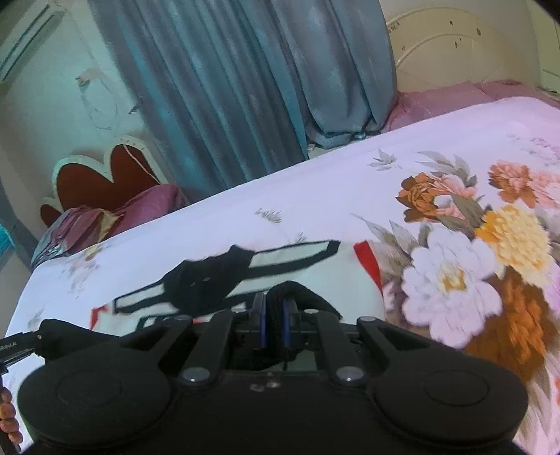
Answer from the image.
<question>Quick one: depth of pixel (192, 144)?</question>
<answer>Looks like 146.5 cm.</answer>
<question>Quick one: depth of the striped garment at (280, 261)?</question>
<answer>Looks like 34.8 cm.</answer>
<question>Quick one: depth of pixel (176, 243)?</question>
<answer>Looks like 48.9 cm.</answer>
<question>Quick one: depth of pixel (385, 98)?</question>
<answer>Looks like 120.7 cm.</answer>
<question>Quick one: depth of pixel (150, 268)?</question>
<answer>Looks like 45.7 cm.</answer>
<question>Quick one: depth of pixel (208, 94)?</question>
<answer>Looks like 128.8 cm.</answer>
